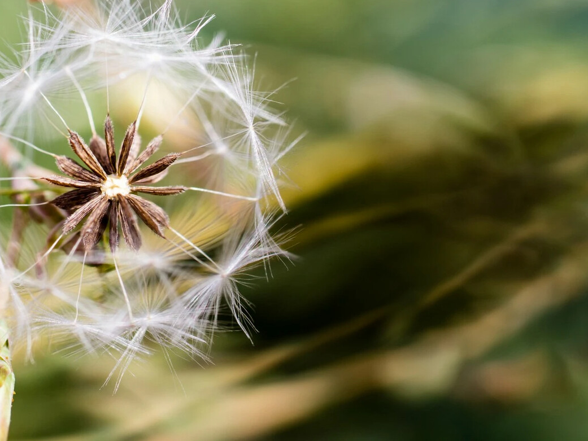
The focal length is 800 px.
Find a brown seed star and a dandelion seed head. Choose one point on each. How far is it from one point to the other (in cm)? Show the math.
Brown seed star: at (112, 187), depth ≈ 3.8 cm
Dandelion seed head: at (119, 184), depth ≈ 3.8 cm
Gap across the image ≈ 0.0 cm
Depth gap = 3.8 - 3.8 = 0.0 cm
Straight-line distance = sqrt(gap across the image^2 + depth gap^2) = sqrt(0.0^2 + 0.0^2) = 0.0 cm
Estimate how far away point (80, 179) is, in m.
0.04
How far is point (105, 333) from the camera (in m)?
0.04
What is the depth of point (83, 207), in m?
0.04
